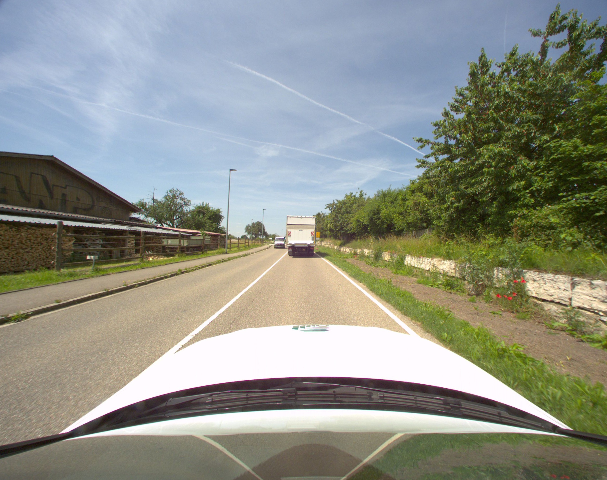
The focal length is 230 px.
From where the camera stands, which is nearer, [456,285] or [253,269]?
[456,285]

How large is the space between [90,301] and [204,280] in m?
3.34

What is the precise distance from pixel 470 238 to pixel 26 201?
25332 mm

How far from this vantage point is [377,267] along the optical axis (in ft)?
44.9

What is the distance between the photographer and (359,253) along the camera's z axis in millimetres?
18807

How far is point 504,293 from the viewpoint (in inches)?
216

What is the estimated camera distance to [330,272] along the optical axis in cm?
1087

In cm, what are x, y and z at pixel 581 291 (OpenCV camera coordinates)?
(493, 94, 409)

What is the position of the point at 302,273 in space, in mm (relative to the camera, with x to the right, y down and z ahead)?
(-240, 1589, 10630)

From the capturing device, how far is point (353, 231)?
26.3 metres

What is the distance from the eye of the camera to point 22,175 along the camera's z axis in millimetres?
14314

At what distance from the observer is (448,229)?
34.4ft

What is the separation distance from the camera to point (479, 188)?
779cm

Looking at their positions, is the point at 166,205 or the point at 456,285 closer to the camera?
the point at 456,285

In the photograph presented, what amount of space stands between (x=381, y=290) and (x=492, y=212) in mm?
5115

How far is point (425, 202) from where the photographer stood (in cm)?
1298

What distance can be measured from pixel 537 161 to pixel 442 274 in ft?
14.4

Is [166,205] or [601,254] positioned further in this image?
[166,205]

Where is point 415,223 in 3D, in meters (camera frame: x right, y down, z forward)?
(6.78, -0.97, 14.31)

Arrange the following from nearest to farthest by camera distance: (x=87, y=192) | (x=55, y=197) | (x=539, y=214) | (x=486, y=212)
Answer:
(x=539, y=214)
(x=486, y=212)
(x=55, y=197)
(x=87, y=192)

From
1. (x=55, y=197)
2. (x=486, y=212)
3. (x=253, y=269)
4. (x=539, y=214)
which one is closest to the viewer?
(x=539, y=214)

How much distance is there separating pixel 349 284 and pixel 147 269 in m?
8.93

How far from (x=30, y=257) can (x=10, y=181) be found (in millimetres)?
8082
